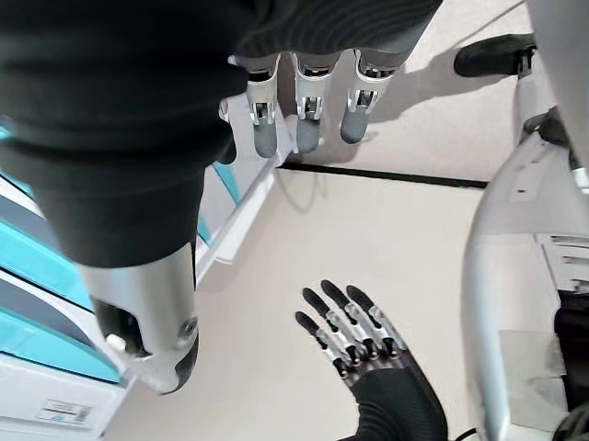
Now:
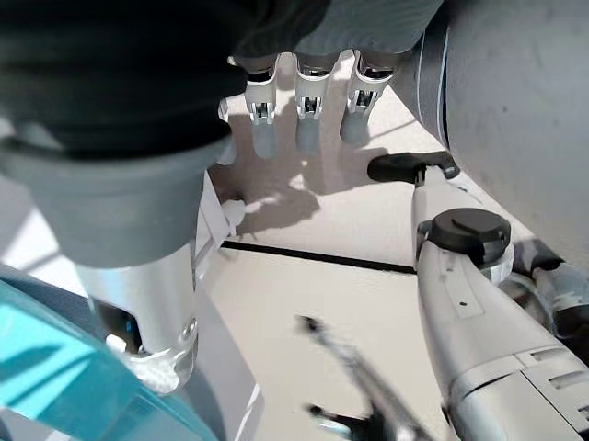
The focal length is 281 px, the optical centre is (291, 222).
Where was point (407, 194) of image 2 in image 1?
[503, 96]
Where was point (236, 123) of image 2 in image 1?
hidden
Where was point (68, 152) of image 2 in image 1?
on the gripper
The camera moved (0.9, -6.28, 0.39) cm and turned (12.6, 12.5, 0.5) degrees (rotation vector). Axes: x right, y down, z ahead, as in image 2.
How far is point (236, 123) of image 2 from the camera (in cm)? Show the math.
Same point in image 1: hidden, so can't triangulate
Estimated depth ≈ 82.0 cm
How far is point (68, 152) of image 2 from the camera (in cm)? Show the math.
Same point in image 1: it moves with the camera, so can't triangulate
Estimated depth ≈ 4.6 cm
